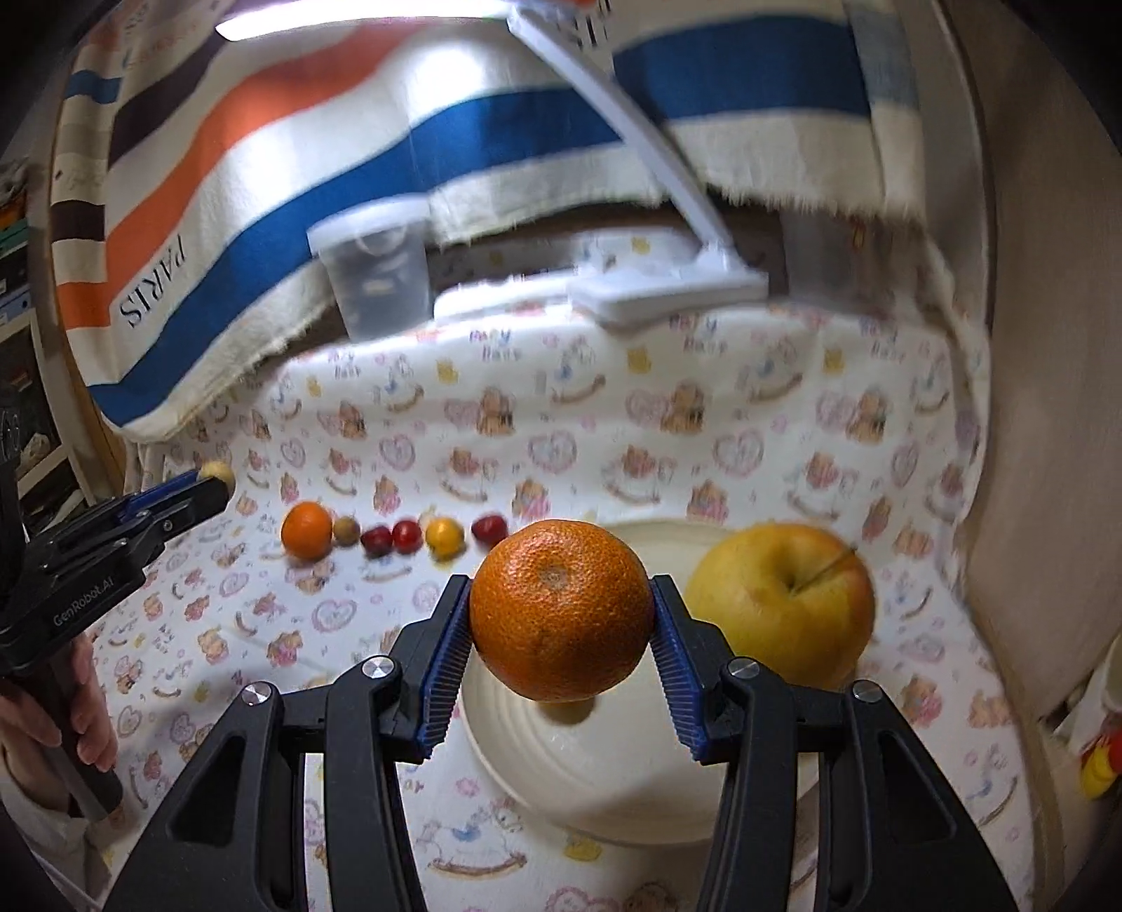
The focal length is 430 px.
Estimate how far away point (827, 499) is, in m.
0.251
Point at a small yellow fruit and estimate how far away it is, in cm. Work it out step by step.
Pixel: (444, 535)
Opposite edges: (439, 517), (450, 560)
Apparent size = sqrt((450 - 439)^2 + (560 - 517)^2) = 44 px
True size ≈ 3.2 cm
Distance from the camera = focal length * true size / apparent size = 430 * 3.2 / 44 = 31.3 cm
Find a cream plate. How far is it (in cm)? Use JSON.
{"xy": [597, 772], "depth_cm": 15.6}
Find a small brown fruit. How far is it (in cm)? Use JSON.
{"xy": [346, 530], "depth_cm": 31.8}
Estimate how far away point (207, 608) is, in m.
0.260
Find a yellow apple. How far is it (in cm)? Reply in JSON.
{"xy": [782, 604], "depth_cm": 14.0}
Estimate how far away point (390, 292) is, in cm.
29.2
